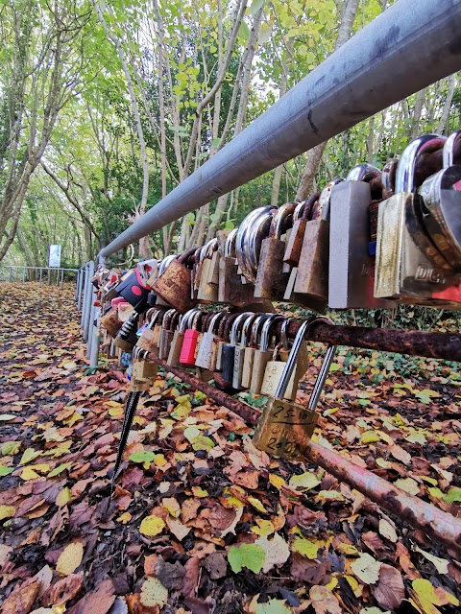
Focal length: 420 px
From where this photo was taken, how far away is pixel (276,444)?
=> 266 mm
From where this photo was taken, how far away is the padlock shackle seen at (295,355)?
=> 287 mm
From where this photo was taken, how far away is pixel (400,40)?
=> 180 mm
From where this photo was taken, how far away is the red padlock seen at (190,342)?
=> 426 mm
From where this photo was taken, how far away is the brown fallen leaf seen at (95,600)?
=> 460 mm
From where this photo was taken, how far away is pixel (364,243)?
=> 237 mm
